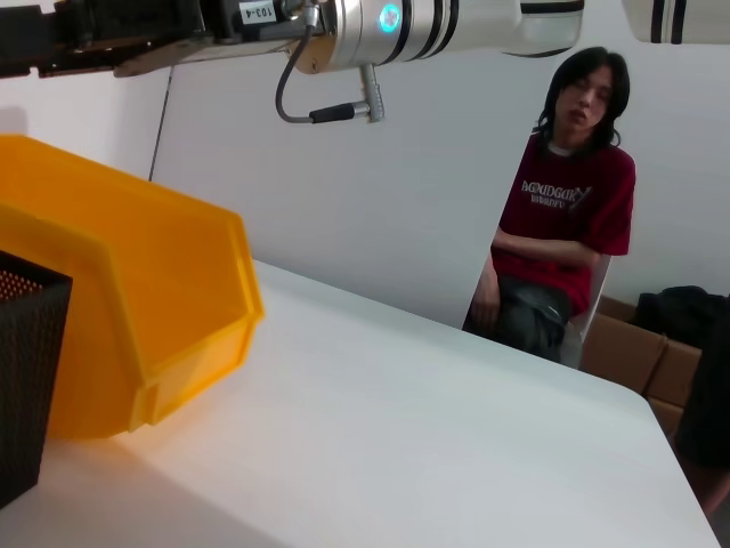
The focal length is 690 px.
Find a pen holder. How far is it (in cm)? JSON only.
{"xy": [23, 378], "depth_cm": 29.8}
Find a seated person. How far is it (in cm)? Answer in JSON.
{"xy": [559, 218], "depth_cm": 217.8}
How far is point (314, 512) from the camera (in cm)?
38.2
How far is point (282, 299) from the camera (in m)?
0.690
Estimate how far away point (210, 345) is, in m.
0.404
